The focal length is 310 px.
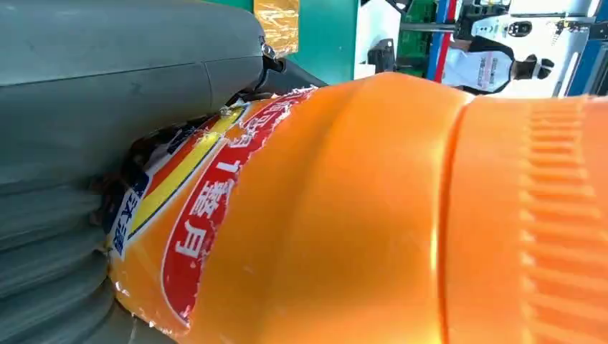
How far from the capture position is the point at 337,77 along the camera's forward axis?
0.759m

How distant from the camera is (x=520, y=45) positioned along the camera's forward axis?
3039 mm
